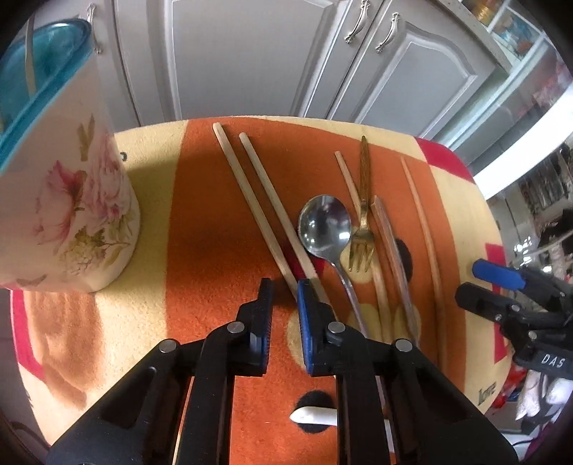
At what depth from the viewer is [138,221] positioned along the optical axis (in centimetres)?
12.4

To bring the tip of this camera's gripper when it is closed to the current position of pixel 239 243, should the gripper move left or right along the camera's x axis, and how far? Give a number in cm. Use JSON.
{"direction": "left", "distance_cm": 2.8}

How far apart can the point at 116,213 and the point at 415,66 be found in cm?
59.2

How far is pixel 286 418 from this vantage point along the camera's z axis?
10.2 cm

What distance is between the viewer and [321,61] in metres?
0.330

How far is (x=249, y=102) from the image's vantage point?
40.4cm

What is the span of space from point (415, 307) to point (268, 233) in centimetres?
13.0

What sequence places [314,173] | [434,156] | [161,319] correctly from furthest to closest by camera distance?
[434,156]
[314,173]
[161,319]

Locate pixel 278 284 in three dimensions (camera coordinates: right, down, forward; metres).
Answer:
(-0.003, 0.031, 0.133)

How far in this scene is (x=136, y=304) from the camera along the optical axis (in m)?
0.110

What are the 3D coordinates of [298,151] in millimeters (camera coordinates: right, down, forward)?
(12, -69, 174)

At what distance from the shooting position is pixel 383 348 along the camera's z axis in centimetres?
6.9

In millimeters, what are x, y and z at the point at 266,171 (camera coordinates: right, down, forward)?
(-13, -47, 161)

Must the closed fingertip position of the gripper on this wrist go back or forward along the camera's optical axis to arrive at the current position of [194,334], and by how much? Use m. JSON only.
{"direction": "back", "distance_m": 0.018}

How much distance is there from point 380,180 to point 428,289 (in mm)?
106

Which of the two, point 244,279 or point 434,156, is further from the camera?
point 434,156

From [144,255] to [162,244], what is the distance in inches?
0.56

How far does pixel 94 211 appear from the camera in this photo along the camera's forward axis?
0.067 metres

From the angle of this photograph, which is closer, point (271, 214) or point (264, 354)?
point (264, 354)

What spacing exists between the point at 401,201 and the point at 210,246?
0.543ft

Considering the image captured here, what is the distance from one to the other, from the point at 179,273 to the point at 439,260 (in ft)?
0.705

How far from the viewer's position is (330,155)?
0.180 m

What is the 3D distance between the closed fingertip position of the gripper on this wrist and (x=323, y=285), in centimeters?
2.7

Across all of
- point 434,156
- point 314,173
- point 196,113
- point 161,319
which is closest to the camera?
point 161,319

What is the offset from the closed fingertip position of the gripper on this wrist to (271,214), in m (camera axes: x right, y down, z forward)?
(-0.008, -0.048, 0.019)

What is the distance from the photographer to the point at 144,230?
127 mm
